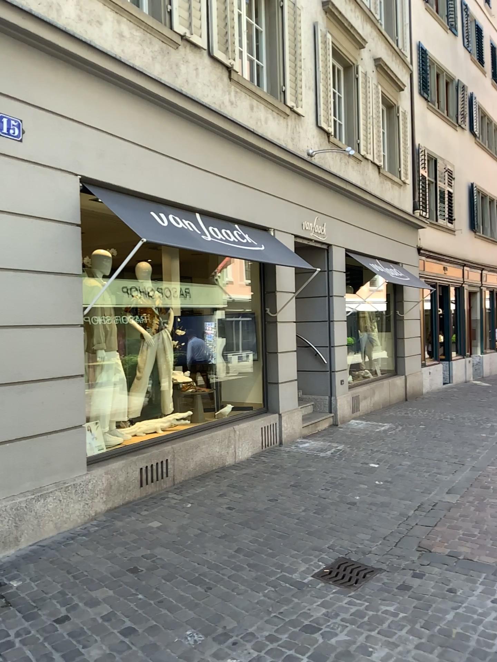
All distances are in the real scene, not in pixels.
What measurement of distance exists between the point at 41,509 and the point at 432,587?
9.00 feet

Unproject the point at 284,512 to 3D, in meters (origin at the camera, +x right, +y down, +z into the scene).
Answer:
(0.30, 1.54, 4.66)

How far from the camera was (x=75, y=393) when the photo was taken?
4352 mm

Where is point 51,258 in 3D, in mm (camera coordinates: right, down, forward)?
(-1504, -537, 4199)

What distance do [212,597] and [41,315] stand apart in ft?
7.62

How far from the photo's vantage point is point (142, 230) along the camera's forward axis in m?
4.84

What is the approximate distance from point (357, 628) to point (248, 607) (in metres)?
0.62

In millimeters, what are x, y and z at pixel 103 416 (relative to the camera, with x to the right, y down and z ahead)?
(-1270, 760, 4801)

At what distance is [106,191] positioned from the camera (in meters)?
4.59

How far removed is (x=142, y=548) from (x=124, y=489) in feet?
3.34

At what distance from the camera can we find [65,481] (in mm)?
4285

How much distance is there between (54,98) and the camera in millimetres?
4246

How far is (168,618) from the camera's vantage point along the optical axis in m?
3.04

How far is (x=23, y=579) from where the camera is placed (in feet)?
11.4

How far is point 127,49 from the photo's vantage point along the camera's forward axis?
4629 mm

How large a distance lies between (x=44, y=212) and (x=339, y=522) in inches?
132

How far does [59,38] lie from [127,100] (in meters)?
0.79

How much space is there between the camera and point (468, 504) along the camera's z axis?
477 cm
